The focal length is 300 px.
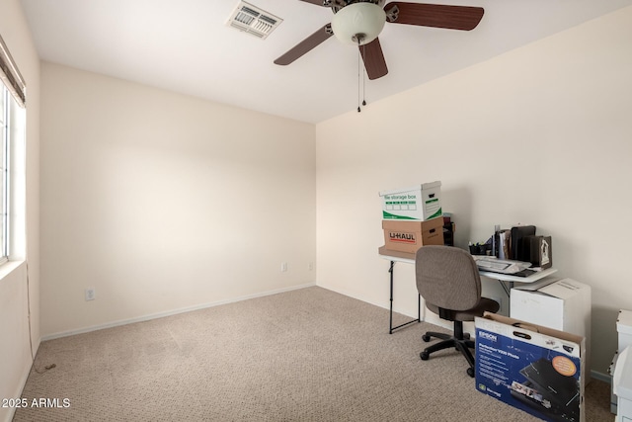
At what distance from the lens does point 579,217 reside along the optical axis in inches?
85.9

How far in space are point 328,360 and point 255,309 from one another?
1421 millimetres

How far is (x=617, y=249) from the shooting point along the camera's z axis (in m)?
2.03

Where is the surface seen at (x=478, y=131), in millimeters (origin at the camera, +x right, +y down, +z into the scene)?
(1507, -733, 2746)

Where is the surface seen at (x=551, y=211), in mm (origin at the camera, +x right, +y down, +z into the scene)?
(1837, 8, 2309)

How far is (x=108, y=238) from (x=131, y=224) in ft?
0.80

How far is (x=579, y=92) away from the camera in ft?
7.17

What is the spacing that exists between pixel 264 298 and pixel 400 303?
1.74 metres

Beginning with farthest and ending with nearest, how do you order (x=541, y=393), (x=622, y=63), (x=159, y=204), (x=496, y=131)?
(x=159, y=204)
(x=496, y=131)
(x=622, y=63)
(x=541, y=393)

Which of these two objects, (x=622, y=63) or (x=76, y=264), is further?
(x=76, y=264)

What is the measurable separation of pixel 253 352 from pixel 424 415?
4.53 feet

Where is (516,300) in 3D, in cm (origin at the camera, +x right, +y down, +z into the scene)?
(138, 62, 204)

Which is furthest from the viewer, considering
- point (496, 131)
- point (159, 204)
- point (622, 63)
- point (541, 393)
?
point (159, 204)

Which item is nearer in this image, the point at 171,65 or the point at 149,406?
the point at 149,406

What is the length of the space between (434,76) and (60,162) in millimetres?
3665

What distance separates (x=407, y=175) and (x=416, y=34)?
1470 millimetres

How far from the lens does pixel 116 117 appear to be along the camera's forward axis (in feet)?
9.86

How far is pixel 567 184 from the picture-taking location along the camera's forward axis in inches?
88.0

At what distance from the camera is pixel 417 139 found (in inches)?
127

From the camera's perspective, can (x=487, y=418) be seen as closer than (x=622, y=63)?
Yes

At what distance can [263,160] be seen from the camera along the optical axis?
4.07 meters

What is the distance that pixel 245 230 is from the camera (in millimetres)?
3912

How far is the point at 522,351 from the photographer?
1770mm
